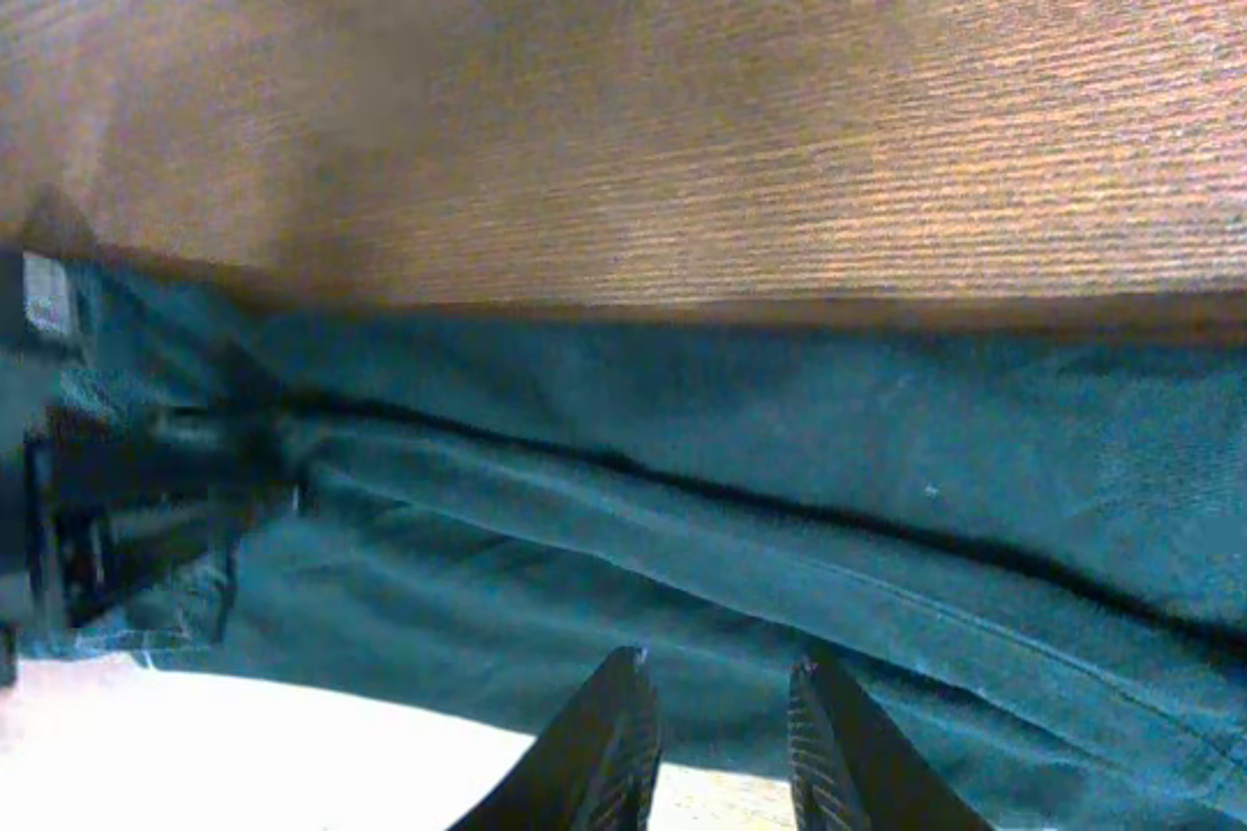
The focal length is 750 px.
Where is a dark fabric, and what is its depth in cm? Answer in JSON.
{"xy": [1098, 538], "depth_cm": 16.6}
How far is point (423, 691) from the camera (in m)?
0.275
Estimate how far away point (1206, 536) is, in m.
0.155
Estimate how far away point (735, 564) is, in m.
0.203
